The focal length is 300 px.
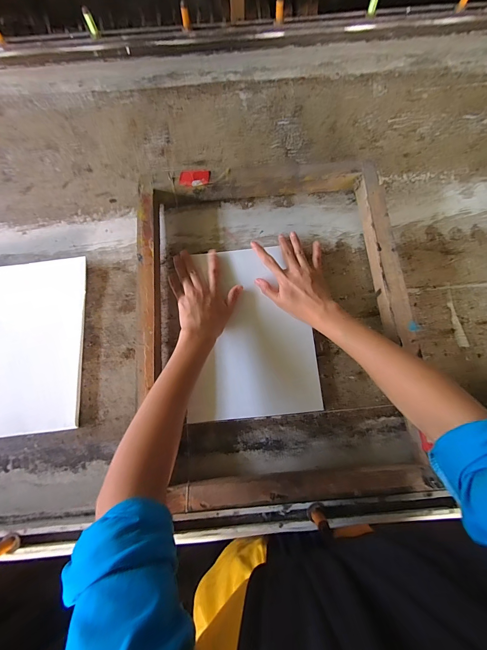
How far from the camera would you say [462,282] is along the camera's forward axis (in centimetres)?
50.2

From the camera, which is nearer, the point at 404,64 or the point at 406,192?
the point at 406,192

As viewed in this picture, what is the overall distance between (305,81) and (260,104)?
11.1 cm

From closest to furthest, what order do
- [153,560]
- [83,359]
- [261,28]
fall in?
[153,560] → [83,359] → [261,28]

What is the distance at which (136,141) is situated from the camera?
1.890ft

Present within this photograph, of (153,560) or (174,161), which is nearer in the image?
(153,560)

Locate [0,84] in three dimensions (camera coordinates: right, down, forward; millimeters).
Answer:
(-502, -496, 620)

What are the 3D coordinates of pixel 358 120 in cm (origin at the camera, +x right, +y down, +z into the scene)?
(22.4, -39.8, 58.5)

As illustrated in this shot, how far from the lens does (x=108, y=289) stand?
504mm

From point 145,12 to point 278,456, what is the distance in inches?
65.67

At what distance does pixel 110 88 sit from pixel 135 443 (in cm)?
69.7

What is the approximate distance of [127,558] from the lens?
0.730 ft

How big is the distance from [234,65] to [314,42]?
18.0 centimetres

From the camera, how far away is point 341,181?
512 millimetres

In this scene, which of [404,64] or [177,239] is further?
[404,64]

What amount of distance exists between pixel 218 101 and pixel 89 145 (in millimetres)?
267

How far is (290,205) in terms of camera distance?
54.4cm

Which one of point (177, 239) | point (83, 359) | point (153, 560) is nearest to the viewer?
point (153, 560)

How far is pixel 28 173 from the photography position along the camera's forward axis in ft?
1.85

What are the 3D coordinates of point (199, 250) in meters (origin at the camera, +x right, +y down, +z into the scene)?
(-0.076, -0.128, 0.517)

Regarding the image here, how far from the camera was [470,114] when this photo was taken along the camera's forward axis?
1.911 feet

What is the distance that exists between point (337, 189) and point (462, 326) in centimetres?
30.7

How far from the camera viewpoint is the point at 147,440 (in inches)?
12.15
